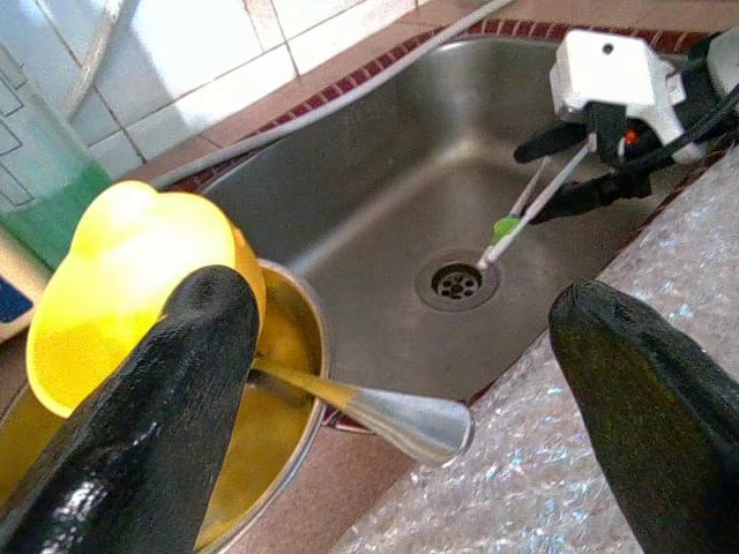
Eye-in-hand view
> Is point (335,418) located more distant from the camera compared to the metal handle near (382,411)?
Yes.
